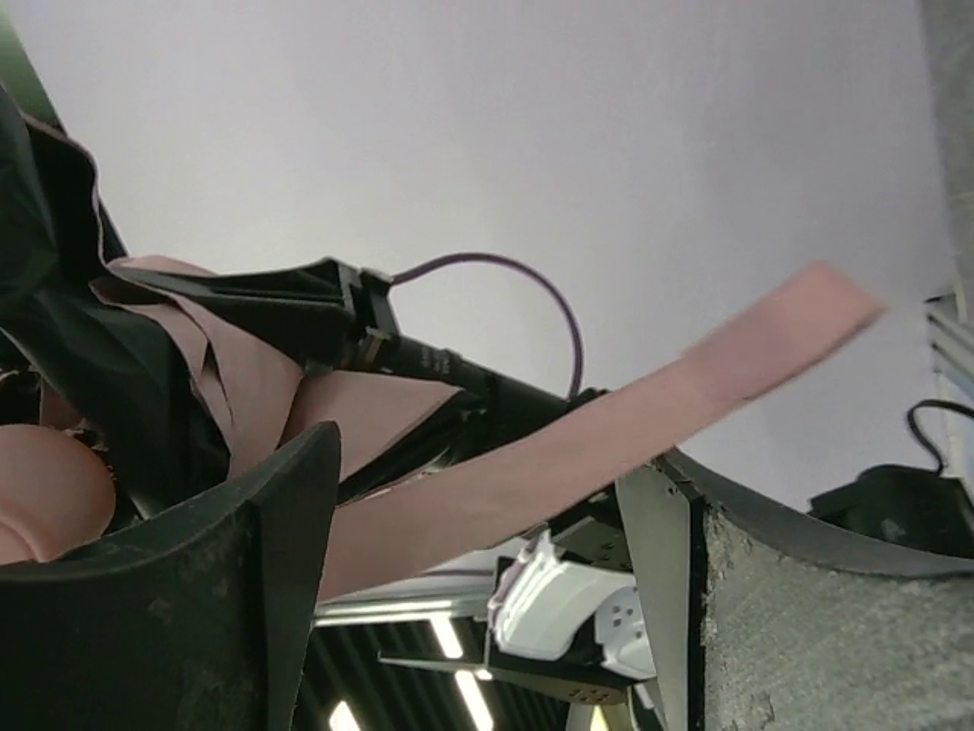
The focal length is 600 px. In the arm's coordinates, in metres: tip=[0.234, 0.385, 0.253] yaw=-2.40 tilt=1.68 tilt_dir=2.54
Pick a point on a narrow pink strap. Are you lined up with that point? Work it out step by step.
Narrow pink strap: at (580, 448)
Where the gripper would land if lowered straight down: (710, 400)
Gap right in the image ≈ -0.002 m
Gap up in the image ≈ 0.008 m (measured parallel to the ground, though from here the point appears below the landing spot)
Image right, in the arm's axes = (cos(yaw), sin(yaw)) = (cos(-2.40), sin(-2.40)) = (-0.737, -0.675)
Image up, in the arm's axes = (-sin(yaw), cos(yaw)) = (0.675, -0.737)
Move = gap right × image right + gap up × image up = -0.002 × (-0.737, -0.675) + 0.008 × (0.675, -0.737) = (0.007, -0.005) m
Target = tip + move = (0.234, 0.385) + (0.007, -0.005) = (0.241, 0.380) m
Distance to move = √(0.007² + (-0.005)²) = 0.009 m
Lined up (within 0.02 m)? 0.009 < 0.02, so yes
